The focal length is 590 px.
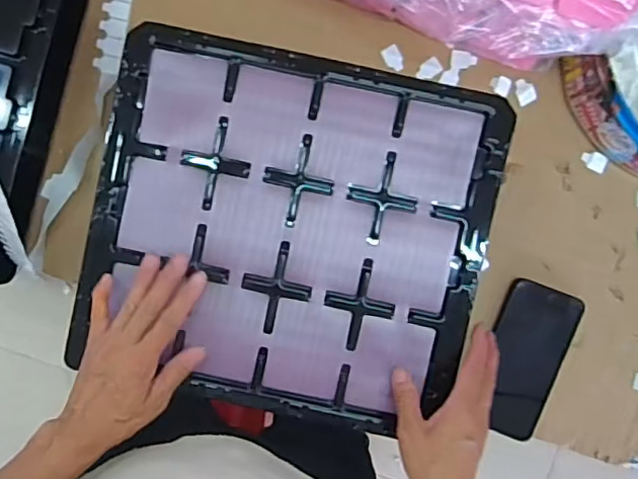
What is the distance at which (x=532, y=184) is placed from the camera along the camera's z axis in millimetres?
669

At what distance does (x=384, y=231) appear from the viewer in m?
0.575

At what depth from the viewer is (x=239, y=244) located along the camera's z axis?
1.853 feet

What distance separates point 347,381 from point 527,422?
0.223 metres

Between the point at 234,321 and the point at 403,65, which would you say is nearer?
the point at 234,321

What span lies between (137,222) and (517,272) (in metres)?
0.408

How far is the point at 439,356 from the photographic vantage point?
0.578m

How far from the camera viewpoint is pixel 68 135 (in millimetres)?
631

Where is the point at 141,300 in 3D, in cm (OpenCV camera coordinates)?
(-15.9, 5.4, 50.9)

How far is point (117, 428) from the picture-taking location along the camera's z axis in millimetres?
480

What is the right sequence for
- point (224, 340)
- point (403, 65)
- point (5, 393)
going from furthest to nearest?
point (5, 393) → point (403, 65) → point (224, 340)

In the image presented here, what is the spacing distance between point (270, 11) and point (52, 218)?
0.333 meters

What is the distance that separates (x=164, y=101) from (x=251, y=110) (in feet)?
0.275

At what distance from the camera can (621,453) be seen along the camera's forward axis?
2.208 ft

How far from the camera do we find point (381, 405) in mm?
572

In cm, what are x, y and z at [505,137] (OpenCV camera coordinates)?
(17.2, -9.5, 57.3)

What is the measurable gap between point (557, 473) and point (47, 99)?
4.429ft

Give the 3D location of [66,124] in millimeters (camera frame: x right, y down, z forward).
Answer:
(-279, -127, 628)

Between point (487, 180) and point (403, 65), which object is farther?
point (403, 65)

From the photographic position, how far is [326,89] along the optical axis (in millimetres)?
564

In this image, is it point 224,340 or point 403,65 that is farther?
point 403,65

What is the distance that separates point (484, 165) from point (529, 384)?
0.250 meters

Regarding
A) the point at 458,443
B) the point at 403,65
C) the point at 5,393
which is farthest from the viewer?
the point at 5,393
